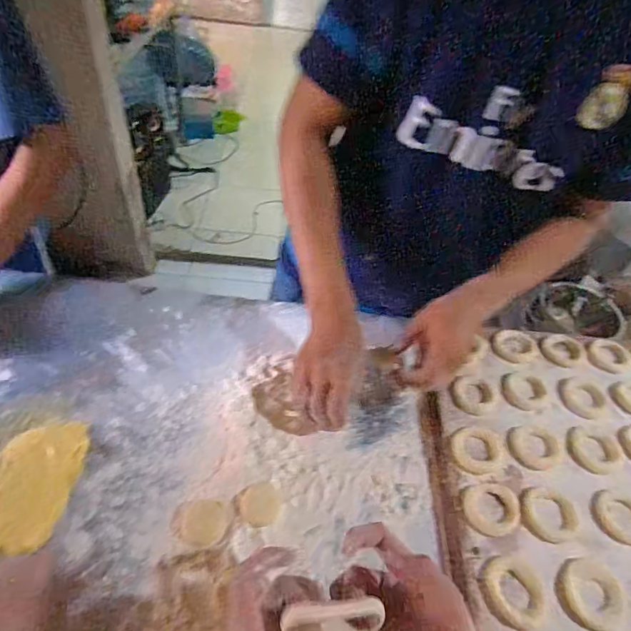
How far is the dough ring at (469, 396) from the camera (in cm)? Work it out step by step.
Edge pixels: (449, 395), (496, 395)
Real size ≈ 6.6 cm
Size in the image = 496 − 449 = 47 px
Focal length ≈ 470 px
Distance from the camera = focal length × real size ÷ size in the image = 470 × 6.6 ÷ 47 = 66.0 cm
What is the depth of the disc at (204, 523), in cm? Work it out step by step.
Edge pixels: (179, 523), (229, 523)
Real size ≈ 5.6 cm
Size in the image = 229 − 179 = 50 px
Distance from the camera = focal length × real size ÷ size in the image = 470 × 5.6 ÷ 50 = 52.6 cm
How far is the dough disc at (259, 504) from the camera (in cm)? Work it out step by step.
Edge pixels: (260, 482), (260, 527)
Real size ≈ 5.2 cm
Size in the image = 527 − 482 = 45 px
Distance from the camera = focal length × real size ÷ size in the image = 470 × 5.2 ÷ 45 = 54.3 cm
